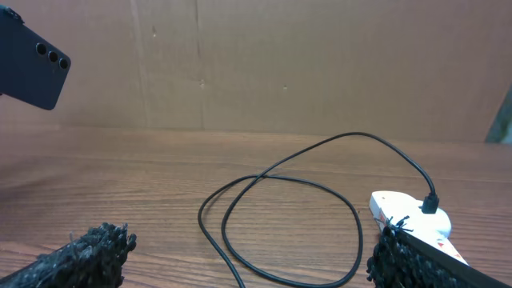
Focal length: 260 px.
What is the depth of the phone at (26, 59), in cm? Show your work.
Physical span ~ 7.4 cm
Edges: (13, 97), (36, 33)
Span in the image = sqrt((36 - 13)**2 + (97 - 33)**2) = 68 px
Depth = focal length * physical span / span in the image = 260 * 7.4 / 68 = 28.3 cm
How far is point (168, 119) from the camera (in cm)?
64.7
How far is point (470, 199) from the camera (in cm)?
41.3
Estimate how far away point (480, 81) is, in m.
0.55
